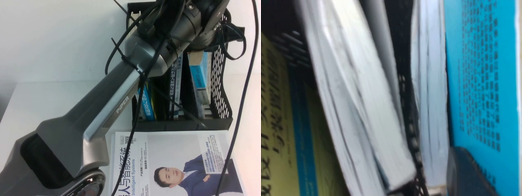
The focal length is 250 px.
[INFO] depth reading for the point at 474,169: 8.7 cm
[INFO] estimated depth of the point at 484,181: 7.8 cm
[INFO] distance between the point at 484,181 and the point at 474,169: 0.8 cm
